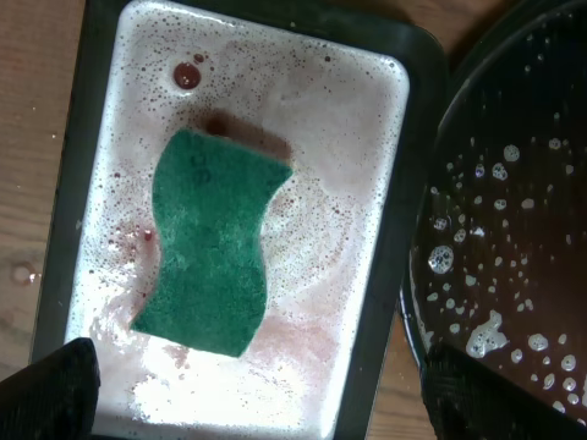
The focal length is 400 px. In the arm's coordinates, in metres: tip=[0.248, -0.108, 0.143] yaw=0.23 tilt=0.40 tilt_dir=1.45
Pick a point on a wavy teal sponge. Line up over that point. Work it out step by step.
Wavy teal sponge: at (214, 246)
Where the gripper would land: (225, 263)
Offset right in the image ≈ -0.007 m
Offset up in the image ≈ 0.010 m
Image right, in the arm's axes = (cos(yaw), sin(yaw)) = (cos(0.23), sin(0.23)) = (0.974, 0.228)
Image up, in the arm's axes = (-sin(yaw), cos(yaw)) = (-0.228, 0.974)
Move = offset right * image right + offset up * image up = -0.007 * (0.974, 0.228) + 0.010 * (-0.228, 0.974) = (-0.009, 0.008) m
Target = tip + move = (0.248, -0.108) + (-0.009, 0.008) = (0.239, -0.100) m
Length of the move = sqrt((-0.009)^2 + 0.008^2) = 0.012 m
Lined up to begin with (within 0.02 m)? 0.012 < 0.02, so yes
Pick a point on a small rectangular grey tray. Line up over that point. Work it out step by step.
Small rectangular grey tray: at (62, 220)
Where the gripper would land: (225, 263)
Offset right in the image ≈ -0.092 m
Offset up in the image ≈ 0.023 m
Image right, in the arm's axes = (cos(yaw), sin(yaw)) = (cos(0.23), sin(0.23)) = (0.974, 0.228)
Image up, in the arm's axes = (-sin(yaw), cos(yaw)) = (-0.228, 0.974)
Move = offset right * image right + offset up * image up = -0.092 * (0.974, 0.228) + 0.023 * (-0.228, 0.974) = (-0.095, 0.001) m
Target = tip + move = (0.248, -0.108) + (-0.095, 0.001) = (0.153, -0.107) m
Length of the move = sqrt((-0.095)^2 + 0.001^2) = 0.095 m
Lined up to begin with (within 0.02 m)? 0.095 >= 0.02, so no
